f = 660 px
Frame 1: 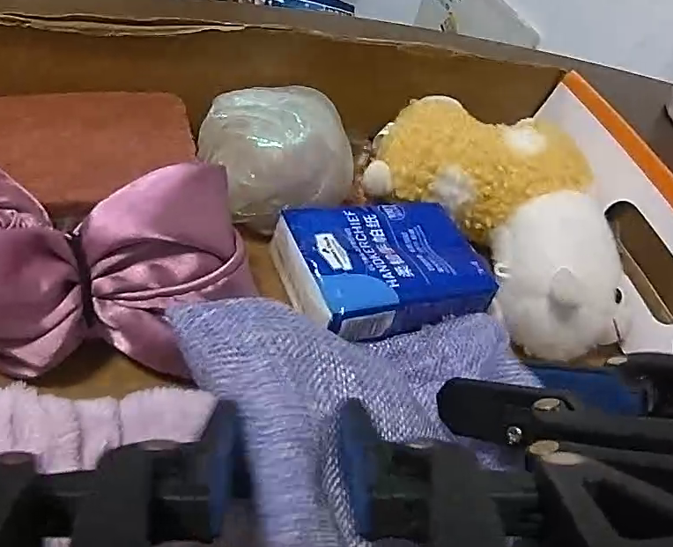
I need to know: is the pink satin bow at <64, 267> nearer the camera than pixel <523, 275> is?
Yes.
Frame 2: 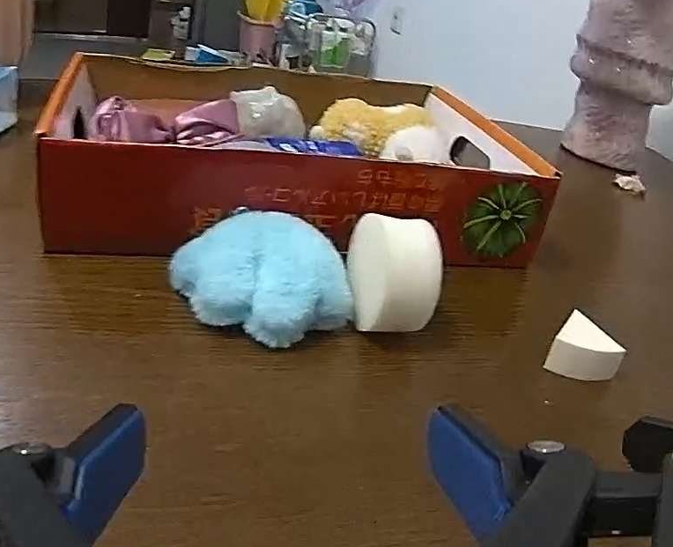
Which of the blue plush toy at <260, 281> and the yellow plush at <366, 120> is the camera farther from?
The yellow plush.
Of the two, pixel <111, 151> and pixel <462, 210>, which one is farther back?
Pixel <462, 210>.
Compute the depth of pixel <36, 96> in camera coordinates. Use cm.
61.0 centimetres.
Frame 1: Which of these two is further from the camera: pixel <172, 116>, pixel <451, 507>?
Pixel <172, 116>.
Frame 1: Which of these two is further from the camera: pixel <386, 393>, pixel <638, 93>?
Pixel <638, 93>.
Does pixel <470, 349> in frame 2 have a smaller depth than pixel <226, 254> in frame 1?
No.
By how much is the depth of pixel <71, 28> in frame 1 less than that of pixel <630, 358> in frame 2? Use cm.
13.7 centimetres.
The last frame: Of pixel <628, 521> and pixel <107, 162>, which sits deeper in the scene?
Pixel <107, 162>.
